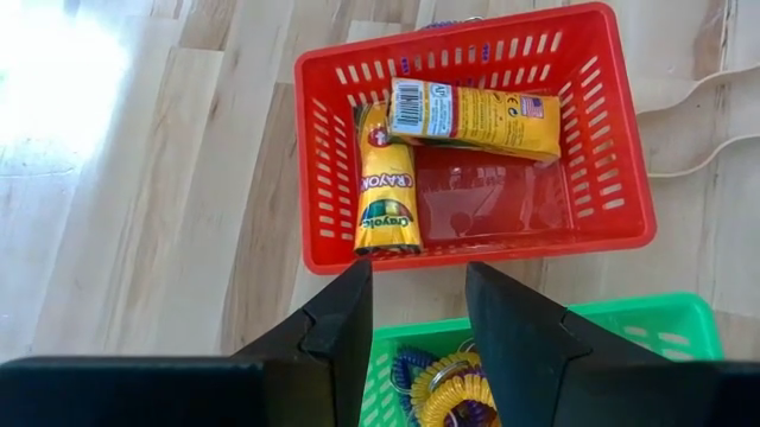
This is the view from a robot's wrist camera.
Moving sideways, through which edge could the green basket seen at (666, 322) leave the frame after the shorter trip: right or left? right
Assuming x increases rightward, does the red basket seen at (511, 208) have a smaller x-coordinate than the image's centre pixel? no
